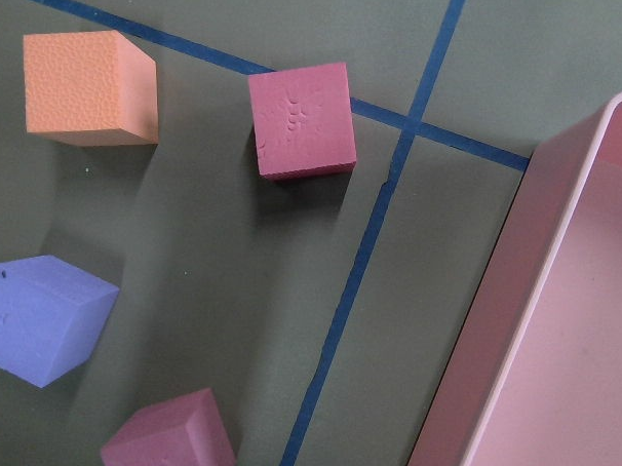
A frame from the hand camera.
How much distance separates the camera from the spot at pixel (555, 121), in centimetres? A rough figure will do.
Answer:
33
What's the depth of the spot at pixel (45, 69) in this frame, in centimetres? A rough figure will do.
Answer:
29
Guess how far the spot at pixel (454, 436) is from the lens. (Unit: centimetres) A rough figure will do.
Answer:
28
